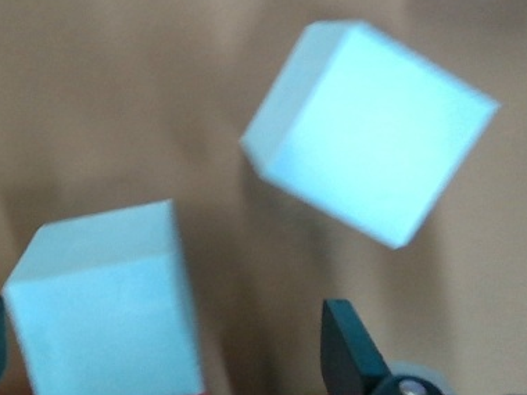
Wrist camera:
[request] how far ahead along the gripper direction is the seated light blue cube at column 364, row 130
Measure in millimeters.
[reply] 28 mm.
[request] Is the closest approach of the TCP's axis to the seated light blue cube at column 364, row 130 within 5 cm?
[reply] No.
